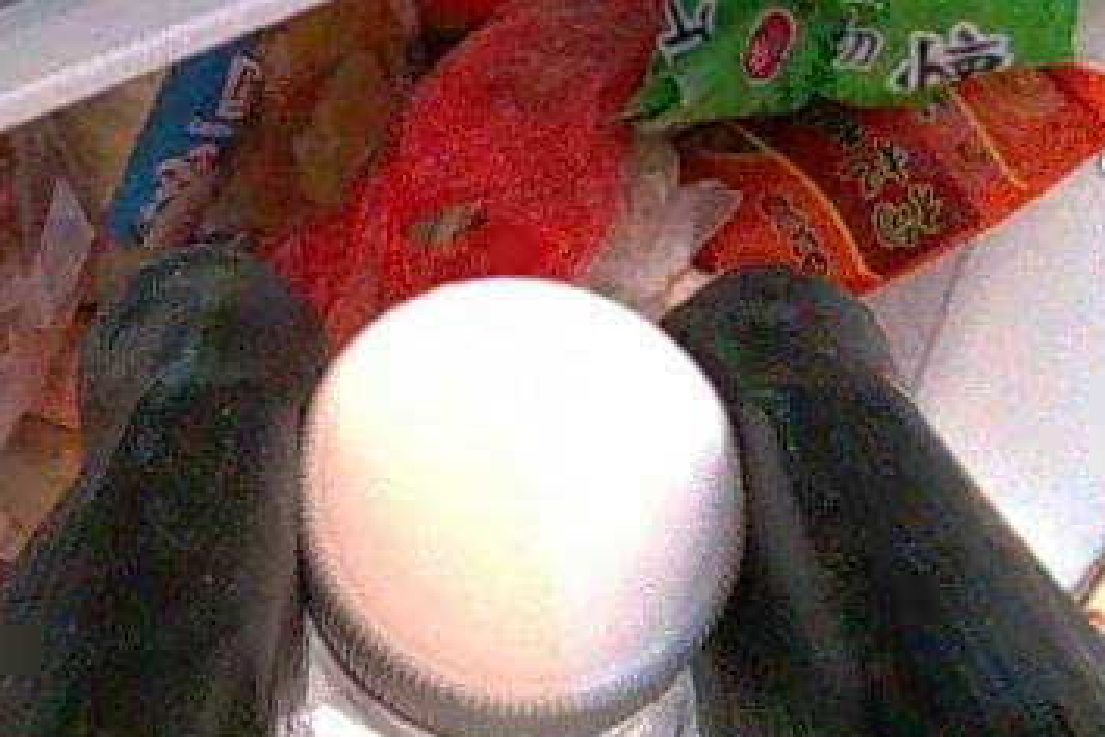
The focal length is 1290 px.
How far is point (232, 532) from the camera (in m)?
0.068
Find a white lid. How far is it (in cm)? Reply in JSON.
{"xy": [525, 501], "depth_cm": 7.5}
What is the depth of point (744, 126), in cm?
50.8
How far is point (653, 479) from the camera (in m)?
0.076
